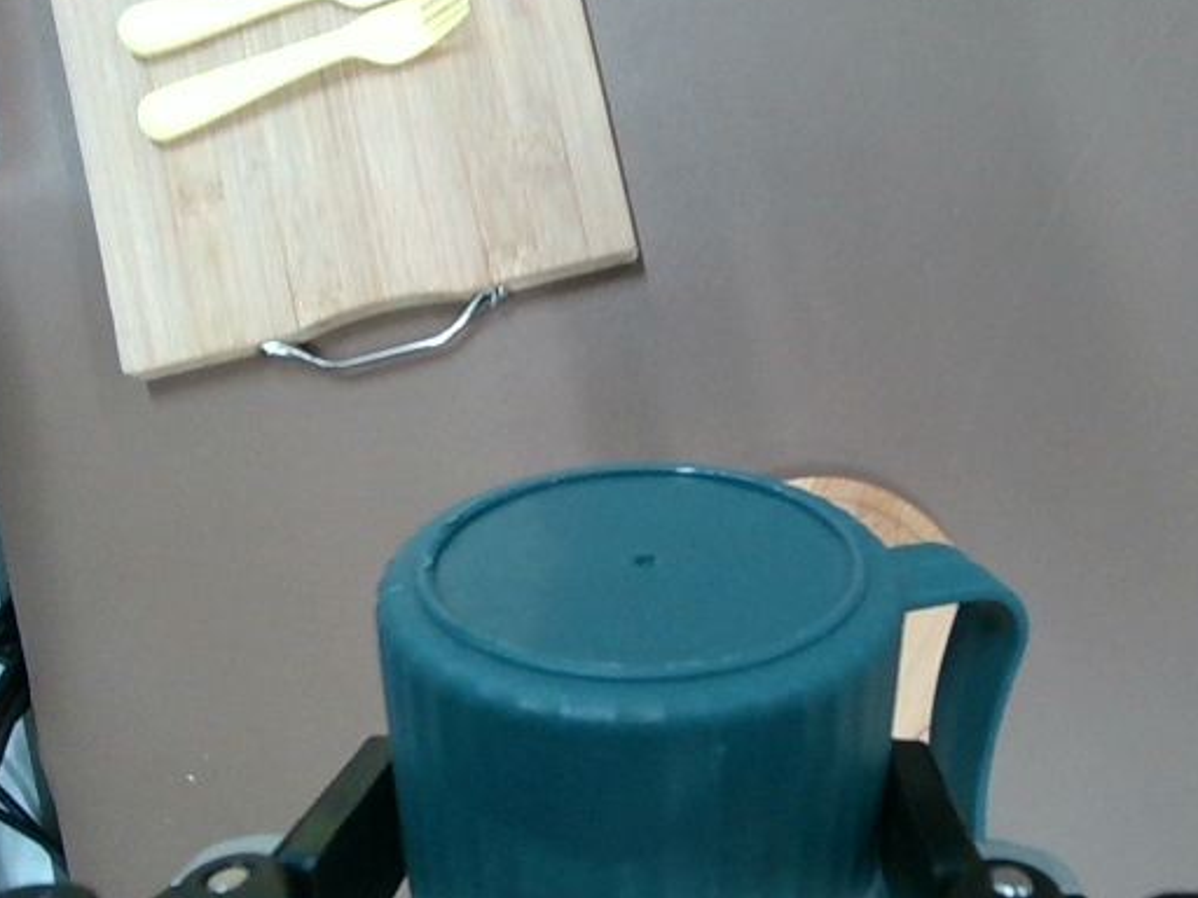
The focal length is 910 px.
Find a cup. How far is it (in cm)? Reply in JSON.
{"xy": [639, 655], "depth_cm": 11.1}
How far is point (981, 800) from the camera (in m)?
0.17
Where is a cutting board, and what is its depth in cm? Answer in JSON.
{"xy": [448, 176], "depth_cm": 40.3}
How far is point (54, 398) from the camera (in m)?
0.43
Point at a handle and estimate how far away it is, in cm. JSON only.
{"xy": [204, 99], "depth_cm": 40.4}
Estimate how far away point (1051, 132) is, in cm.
40.8
